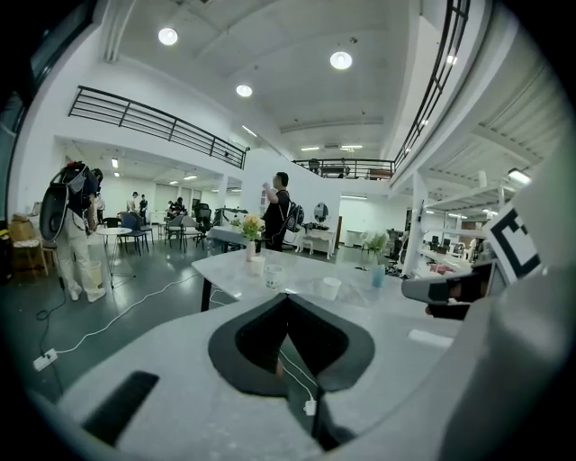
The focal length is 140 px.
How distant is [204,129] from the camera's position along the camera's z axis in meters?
3.587

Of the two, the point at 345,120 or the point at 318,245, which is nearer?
the point at 318,245

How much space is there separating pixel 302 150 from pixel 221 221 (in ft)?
17.713

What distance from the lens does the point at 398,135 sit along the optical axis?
141.91 inches

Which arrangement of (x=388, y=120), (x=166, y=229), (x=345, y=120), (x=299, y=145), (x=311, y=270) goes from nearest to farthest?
(x=311, y=270) → (x=166, y=229) → (x=388, y=120) → (x=345, y=120) → (x=299, y=145)

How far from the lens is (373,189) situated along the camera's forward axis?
4.584 m

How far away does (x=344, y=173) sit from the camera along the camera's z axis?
16.702 ft

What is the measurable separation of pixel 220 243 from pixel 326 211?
300.1cm

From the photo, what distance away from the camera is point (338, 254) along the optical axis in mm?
4092

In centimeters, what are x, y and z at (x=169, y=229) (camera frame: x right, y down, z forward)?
(-280.8, 5.8, 262.9)

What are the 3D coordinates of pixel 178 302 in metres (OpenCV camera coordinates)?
(-1.235, 0.853, 1.172)

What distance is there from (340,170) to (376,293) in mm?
5564

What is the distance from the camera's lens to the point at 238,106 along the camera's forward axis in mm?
4096

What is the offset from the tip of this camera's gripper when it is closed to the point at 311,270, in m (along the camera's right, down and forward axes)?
(0.134, 0.209, 0.674)

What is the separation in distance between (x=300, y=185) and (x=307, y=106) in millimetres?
3697

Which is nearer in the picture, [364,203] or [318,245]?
[318,245]

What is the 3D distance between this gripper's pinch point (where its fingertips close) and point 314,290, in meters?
0.509

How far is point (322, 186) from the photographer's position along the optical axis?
4.025m

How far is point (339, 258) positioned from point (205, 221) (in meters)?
4.003

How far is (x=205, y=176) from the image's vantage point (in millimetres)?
4433

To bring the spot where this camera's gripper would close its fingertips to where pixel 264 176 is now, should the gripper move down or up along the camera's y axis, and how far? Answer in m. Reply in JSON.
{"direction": "up", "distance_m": 1.832}

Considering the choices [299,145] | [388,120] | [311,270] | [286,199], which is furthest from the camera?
[299,145]

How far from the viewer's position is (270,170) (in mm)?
4558

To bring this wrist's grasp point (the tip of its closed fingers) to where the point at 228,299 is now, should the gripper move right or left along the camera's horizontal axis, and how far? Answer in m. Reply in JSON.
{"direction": "left", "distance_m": 0.722}

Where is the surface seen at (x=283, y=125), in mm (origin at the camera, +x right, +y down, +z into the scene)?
(-208, -5129, 5959)

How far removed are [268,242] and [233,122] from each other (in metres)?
5.488

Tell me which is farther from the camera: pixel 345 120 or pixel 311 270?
pixel 345 120
